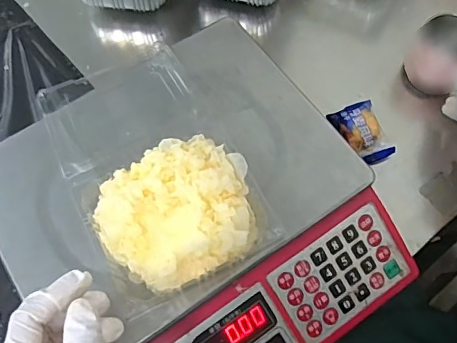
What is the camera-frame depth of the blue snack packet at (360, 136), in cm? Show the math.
Edge pixels: (346, 106), (377, 164)
Real size across the view ≈ 7.4 cm
Size in pixels = √((377 - 346)² + (164 - 106)²) = 66 px
Focal length ≈ 470 px
Distance = focal length × real size / size in pixels = 470 × 7.4 / 66 = 52.7 cm
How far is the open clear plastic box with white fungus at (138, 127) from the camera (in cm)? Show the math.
Edge pixels: (134, 68), (212, 288)
Real size across the view ≈ 18.8 cm
Size in pixels = √((212 - 134)² + (288 - 68)²) = 233 px
Distance = focal length × real size / size in pixels = 470 × 18.8 / 233 = 37.9 cm
